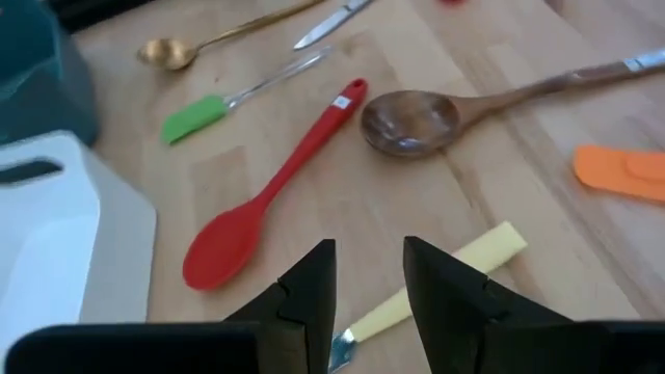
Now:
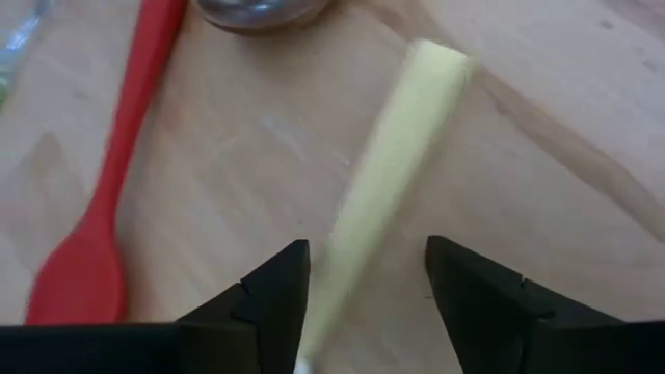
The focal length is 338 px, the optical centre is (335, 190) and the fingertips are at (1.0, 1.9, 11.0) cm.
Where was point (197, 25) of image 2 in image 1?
[350, 131]
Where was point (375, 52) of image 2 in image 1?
[443, 190]
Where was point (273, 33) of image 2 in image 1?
[390, 155]
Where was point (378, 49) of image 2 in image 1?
[446, 189]
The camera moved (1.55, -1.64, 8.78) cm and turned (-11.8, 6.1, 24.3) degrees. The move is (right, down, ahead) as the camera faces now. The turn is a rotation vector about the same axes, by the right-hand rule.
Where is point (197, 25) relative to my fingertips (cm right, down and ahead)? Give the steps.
Match in image 1: (350, 131)
Lens distortion: small
Without the rotation = (350, 131) rotated by (11.8, -6.1, -24.3) degrees = (272, 64)
Shift in x = 272 − 197 = 75 px
Pixels from centre = 272 − 335 = -63 px
Depth = (focal length × move right − pixels from centre × move ahead) / shift = (338 × 1.55 − (-63) × 8.78) / 75 = (523.9 − (-553.14)) / 75 = 1077.04 / 75 = 14.4 cm
Right of the camera = (x − centre x) × depth / focal length = (197 − 335) × 14.4 / 338 = -5.9 cm
Down from the camera = (y − centre y) × depth / focal length = (25 − 190) × 14.4 / 338 = -7.0 cm
From the fingertips = (right, down, depth) − fingertips = (-5.9, -7.0, 14.4) − (1.0, 1.9, 11.0) = (-6.9, -8.9, 3.4) cm
Between the fingers? no
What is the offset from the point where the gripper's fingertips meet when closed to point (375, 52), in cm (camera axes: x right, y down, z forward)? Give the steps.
Match in image 1: (443, 190)
Lens distortion: small
Without the rotation = (443, 190) rotated by (11.8, -6.1, -24.3) degrees = (384, 85)
Shift in y = 85 − 52 = 33 px
Pixels from centre = 85 − 190 = -105 px
Depth = (focal length × move down − pixels from centre × move ahead) / shift = (338 × (-1.64) − (-105) × 8.78) / 33 = (-554.32 − (-921.9)) / 33 = 367.58 / 33 = 11.1 cm
Right of the camera = (x − centre x) × depth / focal length = (375 − 335) × 11.1 / 338 = 1.3 cm
Down from the camera = (y − centre y) × depth / focal length = (52 − 190) × 11.1 / 338 = -4.5 cm
From the fingertips = (right, down, depth) − fingertips = (1.3, -4.5, 11.1) − (1.0, 1.9, 11.0) = (0.3, -6.4, 0.1) cm
Between the fingers? no
